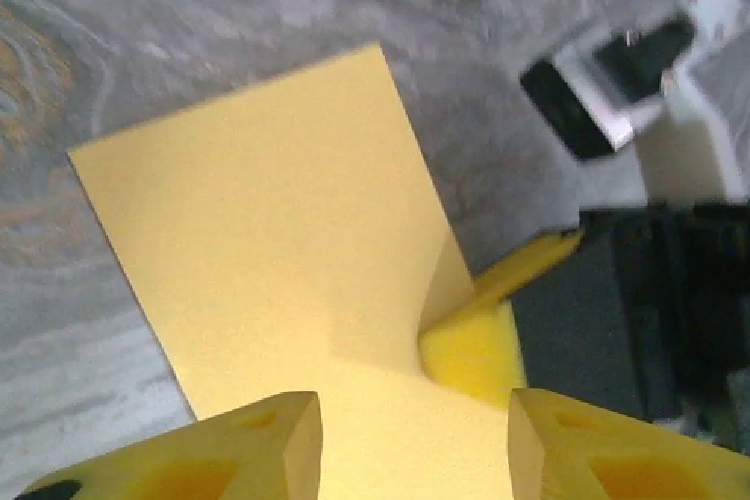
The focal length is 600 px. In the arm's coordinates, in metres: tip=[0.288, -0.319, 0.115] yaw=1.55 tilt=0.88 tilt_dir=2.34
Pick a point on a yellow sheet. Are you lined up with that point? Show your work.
Yellow sheet: pixel (273, 221)
Where the gripper would land if lowered vertically: (189, 360)
Offset right in the picture ≈ 0.018 m
Offset up in the picture ≈ 0.040 m
Picture right, in the arm's axes = (cos(yaw), sin(yaw)) = (cos(1.55), sin(1.55)) = (0.021, 1.000)
Picture up, in the arm's axes = (-sin(yaw), cos(yaw)) = (-1.000, 0.021)
Move = offset right × picture right + offset up × picture up = 0.018 × (0.021, 1.000) + 0.040 × (-1.000, 0.021) = (-0.040, 0.019) m
Goal = tip + move = (0.288, -0.319) + (-0.040, 0.019) = (0.248, -0.300) m
Length of the move = √((-0.040)² + 0.019²) = 0.044 m
Lined up (within 0.02 m)? 0.044 ≥ 0.02, so no
